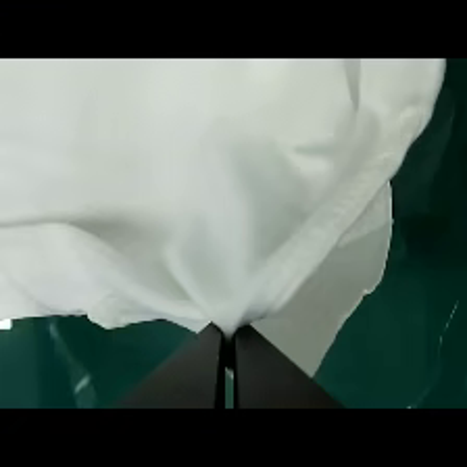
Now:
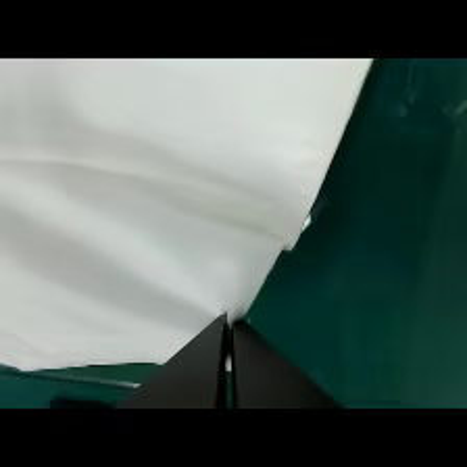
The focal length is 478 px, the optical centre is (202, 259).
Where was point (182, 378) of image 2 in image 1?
on the gripper
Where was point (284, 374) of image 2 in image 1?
on the gripper
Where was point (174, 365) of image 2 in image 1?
on the gripper
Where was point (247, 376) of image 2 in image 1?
on the gripper
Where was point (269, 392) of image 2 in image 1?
on the gripper
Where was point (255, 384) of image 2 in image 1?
on the gripper
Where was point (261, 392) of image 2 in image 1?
on the gripper
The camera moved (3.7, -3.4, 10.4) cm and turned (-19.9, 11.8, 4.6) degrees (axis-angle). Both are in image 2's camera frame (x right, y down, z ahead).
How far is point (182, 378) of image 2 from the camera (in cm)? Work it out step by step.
Same point in image 1: it moves with the camera, so can't triangulate
Depth ≈ 11.7 cm
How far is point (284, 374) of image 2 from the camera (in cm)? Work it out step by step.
Same point in image 1: it moves with the camera, so can't triangulate
Depth ≈ 12.2 cm
